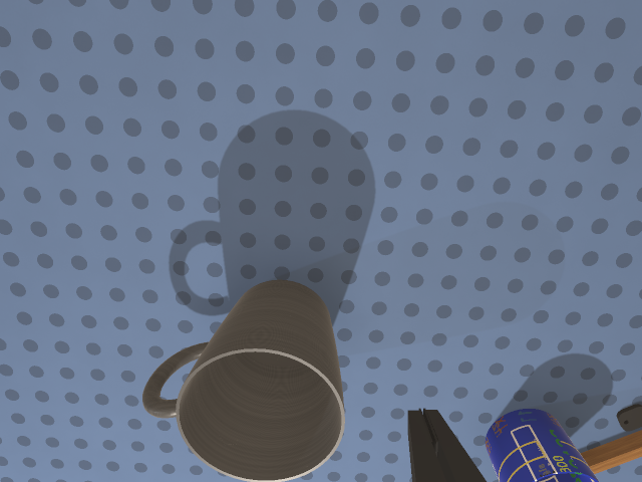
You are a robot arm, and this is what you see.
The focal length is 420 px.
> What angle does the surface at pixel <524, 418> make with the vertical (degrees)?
1 degree
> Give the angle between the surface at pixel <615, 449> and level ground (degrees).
90 degrees
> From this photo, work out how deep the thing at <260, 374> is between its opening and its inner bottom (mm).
93 millimeters
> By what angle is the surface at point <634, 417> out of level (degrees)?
0 degrees
